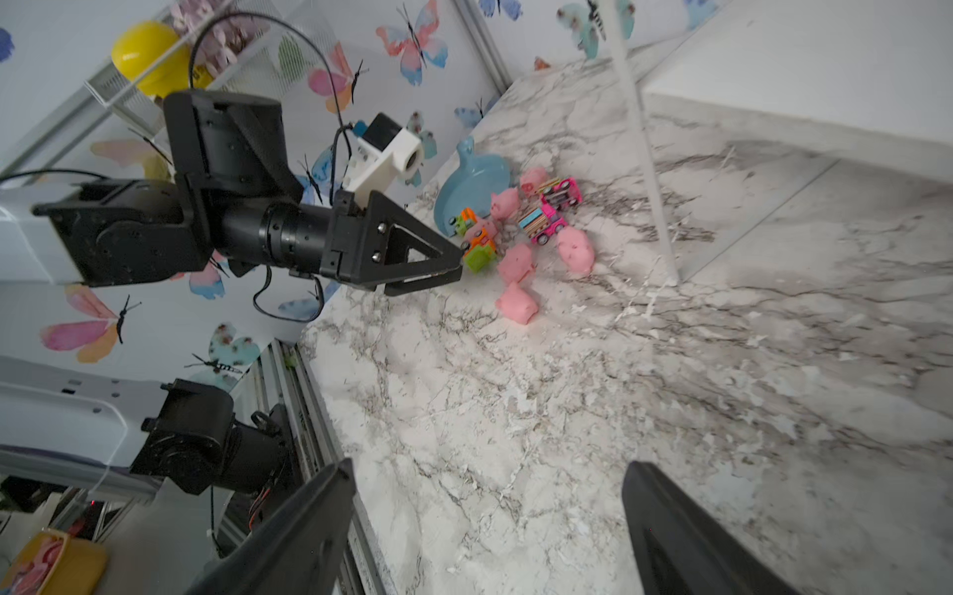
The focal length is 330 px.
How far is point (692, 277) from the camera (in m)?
0.28
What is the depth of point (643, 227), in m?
0.34
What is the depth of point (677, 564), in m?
0.07
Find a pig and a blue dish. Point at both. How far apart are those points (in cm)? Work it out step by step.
Pig: pixel (574, 246), depth ≈ 33.6 cm
Blue dish: pixel (481, 176), depth ≈ 56.4 cm
Difference in the image plane ≈ 16.8 cm
Depth difference = 56.4 − 33.6 = 22.8 cm
Straight-line distance = √(difference in the image plane² + depth difference²) = √(16.8² + 22.8²) = 28.3 cm
